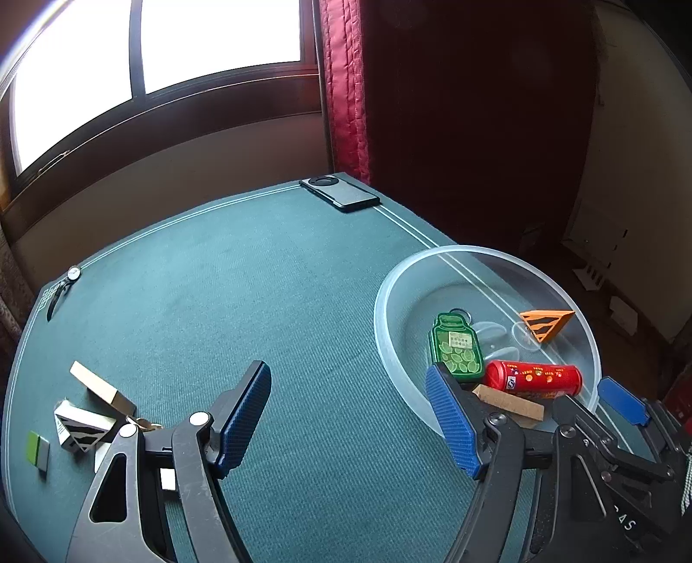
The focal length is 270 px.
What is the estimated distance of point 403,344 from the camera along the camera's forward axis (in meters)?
0.22

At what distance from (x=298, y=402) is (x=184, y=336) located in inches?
5.21

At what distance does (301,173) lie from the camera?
64.7cm

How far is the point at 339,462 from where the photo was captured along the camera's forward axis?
149 mm

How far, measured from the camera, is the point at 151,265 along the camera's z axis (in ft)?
1.00

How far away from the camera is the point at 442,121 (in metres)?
0.45

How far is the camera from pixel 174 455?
52 mm

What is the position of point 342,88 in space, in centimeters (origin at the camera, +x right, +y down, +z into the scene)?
(-0.7, -40.5, 41.4)

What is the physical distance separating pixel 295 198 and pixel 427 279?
282mm

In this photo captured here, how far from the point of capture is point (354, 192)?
0.43 m

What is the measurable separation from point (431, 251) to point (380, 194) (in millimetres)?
232

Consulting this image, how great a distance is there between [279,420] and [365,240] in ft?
0.79

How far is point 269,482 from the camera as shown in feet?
0.45

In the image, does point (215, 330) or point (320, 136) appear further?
point (320, 136)

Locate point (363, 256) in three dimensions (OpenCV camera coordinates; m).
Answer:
(0.020, -0.043, 0.309)

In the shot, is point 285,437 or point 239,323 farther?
point 239,323

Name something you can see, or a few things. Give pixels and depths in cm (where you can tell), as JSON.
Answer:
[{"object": "green mat", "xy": [260, 282], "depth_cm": 27.5}, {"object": "orange striped wedge", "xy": [547, 324], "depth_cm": 20.0}, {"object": "wristwatch", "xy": [65, 286]}, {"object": "wooden block", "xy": [102, 388]}, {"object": "green bottle-shaped case", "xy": [456, 351], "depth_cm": 18.9}, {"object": "phone", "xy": [340, 194], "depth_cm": 42.3}]

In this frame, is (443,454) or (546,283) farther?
(546,283)
